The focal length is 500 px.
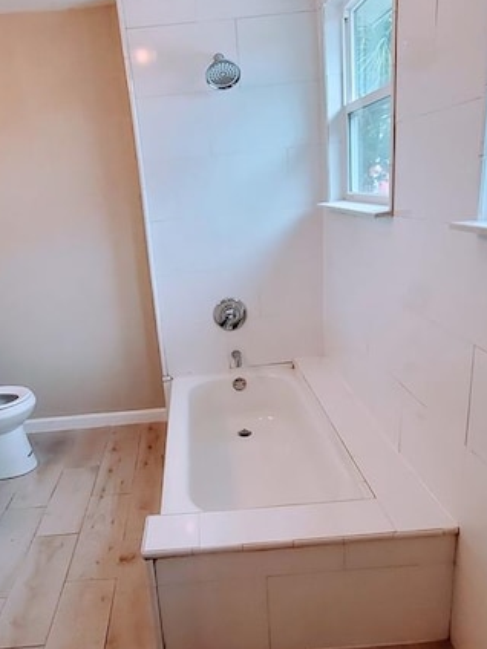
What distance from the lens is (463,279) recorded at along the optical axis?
1.36 meters

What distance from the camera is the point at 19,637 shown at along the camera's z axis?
5.15ft

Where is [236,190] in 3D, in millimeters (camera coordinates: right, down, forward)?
(-41, -682, 2753)

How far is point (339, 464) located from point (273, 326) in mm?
1170

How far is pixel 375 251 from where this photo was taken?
200cm

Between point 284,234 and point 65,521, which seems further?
point 284,234

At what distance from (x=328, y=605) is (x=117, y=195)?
235cm

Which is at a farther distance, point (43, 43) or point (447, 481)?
point (43, 43)

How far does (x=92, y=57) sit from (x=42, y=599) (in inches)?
102

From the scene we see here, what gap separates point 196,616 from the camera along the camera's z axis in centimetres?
143

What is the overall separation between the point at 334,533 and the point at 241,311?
64.4 inches

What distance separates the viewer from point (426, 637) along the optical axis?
1.50 m

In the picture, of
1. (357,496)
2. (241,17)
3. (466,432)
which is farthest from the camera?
(241,17)

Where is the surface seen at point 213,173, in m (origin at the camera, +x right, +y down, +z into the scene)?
(-0.16, -0.76, 2.72)

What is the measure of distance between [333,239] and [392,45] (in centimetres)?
102

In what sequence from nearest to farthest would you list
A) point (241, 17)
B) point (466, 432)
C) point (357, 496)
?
1. point (466, 432)
2. point (357, 496)
3. point (241, 17)

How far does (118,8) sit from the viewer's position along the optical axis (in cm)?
253

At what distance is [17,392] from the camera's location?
9.00 feet

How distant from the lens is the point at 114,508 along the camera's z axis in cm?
227

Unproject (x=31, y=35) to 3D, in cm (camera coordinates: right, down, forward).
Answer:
(-109, -145, 271)

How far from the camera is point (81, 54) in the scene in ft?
9.03

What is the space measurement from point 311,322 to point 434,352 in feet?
4.72
